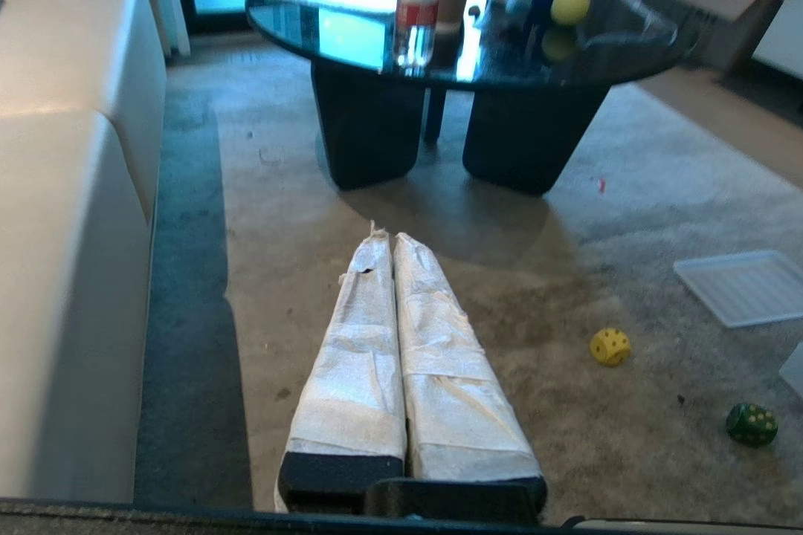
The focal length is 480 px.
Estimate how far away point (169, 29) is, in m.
1.850
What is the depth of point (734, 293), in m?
1.013
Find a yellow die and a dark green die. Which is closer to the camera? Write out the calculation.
Yellow die: pixel (610, 346), depth ≈ 86.3 cm
Dark green die: pixel (752, 422), depth ≈ 75.3 cm
Compare the depths: 75.3 < 86.3
Closer: dark green die
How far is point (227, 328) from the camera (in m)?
0.945
